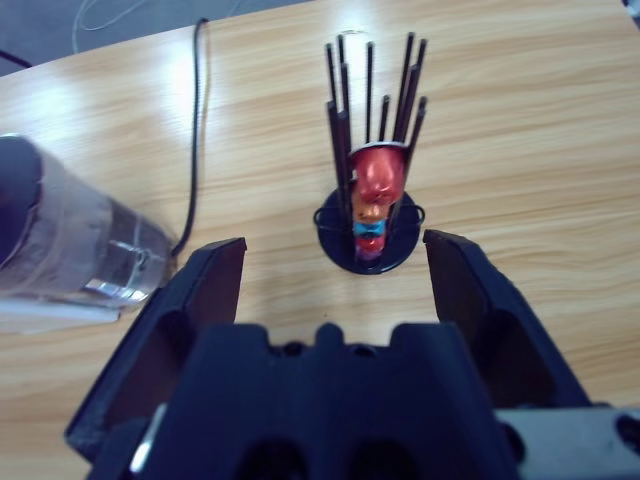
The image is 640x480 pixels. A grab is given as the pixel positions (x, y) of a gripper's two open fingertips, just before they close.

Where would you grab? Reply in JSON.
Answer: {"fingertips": [[320, 133], [429, 157]]}

